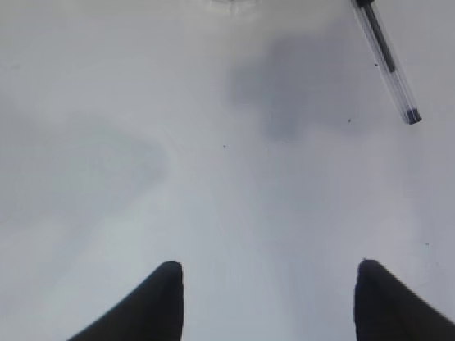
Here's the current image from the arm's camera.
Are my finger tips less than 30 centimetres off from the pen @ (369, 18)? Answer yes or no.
Yes

